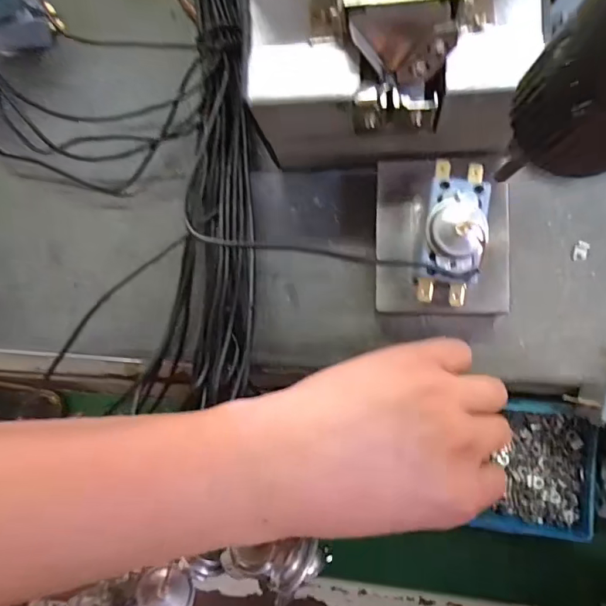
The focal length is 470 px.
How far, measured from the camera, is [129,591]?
22.2 cm

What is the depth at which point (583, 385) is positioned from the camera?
24.3 centimetres

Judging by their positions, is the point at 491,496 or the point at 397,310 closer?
the point at 491,496

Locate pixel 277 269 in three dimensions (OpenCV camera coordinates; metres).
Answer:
(-0.015, -0.019, 0.274)

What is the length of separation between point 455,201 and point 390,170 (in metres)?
0.05

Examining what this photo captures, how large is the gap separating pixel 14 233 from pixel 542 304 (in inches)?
12.89

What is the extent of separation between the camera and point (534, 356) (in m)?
0.25

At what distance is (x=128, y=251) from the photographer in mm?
295

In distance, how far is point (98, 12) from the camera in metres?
0.33

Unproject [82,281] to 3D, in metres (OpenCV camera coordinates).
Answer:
(-0.141, -0.014, 0.298)

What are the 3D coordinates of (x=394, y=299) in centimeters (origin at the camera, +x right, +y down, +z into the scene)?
(4.7, -0.2, 24.0)

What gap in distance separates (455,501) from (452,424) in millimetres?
32

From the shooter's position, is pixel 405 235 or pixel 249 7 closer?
pixel 249 7

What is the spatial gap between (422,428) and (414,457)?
12 mm

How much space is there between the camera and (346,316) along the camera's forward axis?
10.67 inches

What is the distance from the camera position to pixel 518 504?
263 mm

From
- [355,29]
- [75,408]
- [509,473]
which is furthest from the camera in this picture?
[75,408]

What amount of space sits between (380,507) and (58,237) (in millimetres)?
252

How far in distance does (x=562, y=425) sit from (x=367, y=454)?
13.9cm

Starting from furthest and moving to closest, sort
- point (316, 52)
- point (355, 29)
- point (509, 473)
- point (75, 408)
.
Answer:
point (75, 408) → point (509, 473) → point (316, 52) → point (355, 29)

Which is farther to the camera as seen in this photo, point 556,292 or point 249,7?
point 556,292

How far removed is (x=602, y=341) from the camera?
9.68 inches

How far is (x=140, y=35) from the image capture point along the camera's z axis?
33.3 cm
